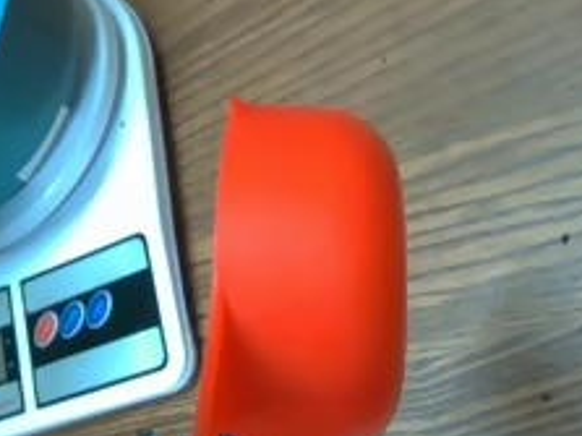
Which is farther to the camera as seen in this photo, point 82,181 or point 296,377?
point 82,181

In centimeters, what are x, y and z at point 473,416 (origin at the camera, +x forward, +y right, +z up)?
(27.9, 5.8, -6.3)

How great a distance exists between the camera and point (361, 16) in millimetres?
348

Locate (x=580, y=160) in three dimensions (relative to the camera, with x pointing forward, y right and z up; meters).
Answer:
(0.289, 0.096, 0.019)

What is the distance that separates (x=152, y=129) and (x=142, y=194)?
3.1cm

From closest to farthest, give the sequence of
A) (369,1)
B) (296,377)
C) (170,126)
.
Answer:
(296,377) < (369,1) < (170,126)

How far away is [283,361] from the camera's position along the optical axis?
104mm

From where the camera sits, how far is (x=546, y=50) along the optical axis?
0.306 metres

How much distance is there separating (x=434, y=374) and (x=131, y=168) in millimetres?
149

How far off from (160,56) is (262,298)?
12.24 inches

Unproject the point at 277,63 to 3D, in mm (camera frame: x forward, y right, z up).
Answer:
(361, -6, 66)

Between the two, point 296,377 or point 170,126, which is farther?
point 170,126

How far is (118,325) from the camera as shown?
0.335 m

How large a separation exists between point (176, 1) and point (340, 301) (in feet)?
1.063

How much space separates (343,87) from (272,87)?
3.4cm

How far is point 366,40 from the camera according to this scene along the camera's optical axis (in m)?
0.343

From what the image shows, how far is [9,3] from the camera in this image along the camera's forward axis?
293mm

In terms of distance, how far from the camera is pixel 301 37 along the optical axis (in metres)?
0.359

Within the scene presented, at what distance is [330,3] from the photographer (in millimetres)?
358

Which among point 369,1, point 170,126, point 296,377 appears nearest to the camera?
point 296,377

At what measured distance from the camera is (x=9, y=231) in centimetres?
35.4

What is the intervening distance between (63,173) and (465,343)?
0.175 metres
